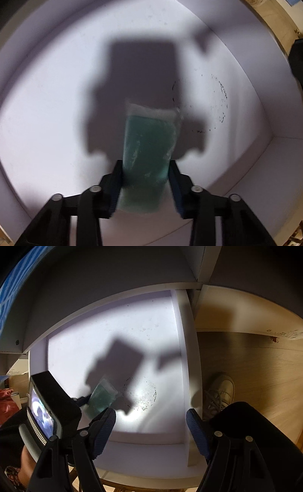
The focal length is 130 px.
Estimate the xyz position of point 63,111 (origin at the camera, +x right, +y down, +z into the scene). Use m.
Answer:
(-0.103, -0.014, 0.131)

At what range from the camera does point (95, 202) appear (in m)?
0.061

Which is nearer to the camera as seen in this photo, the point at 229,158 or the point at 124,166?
the point at 124,166

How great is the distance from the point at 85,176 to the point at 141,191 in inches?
2.94

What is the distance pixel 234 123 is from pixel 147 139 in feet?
0.387

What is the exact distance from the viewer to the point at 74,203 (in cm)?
5.8

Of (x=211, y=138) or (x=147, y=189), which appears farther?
(x=211, y=138)

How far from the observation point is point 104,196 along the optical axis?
0.068 meters

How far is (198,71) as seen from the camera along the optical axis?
0.142 meters

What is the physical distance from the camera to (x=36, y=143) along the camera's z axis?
127mm

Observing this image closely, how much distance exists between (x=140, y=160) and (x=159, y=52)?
12.0cm

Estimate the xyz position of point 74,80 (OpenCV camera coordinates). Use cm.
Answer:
(-9.0, -5.1, 13.2)

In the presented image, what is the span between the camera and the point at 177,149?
5.51 inches

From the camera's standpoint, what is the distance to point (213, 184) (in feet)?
0.470

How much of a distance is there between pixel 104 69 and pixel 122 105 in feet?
0.157

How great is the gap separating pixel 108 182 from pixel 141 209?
0.053 m

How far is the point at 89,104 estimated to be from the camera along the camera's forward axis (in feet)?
0.436

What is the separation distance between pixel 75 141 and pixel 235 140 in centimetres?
19.5

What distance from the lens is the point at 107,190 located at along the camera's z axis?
7.2cm

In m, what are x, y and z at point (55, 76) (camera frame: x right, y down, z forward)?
(-0.123, -0.061, 0.129)

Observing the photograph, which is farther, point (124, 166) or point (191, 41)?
point (191, 41)
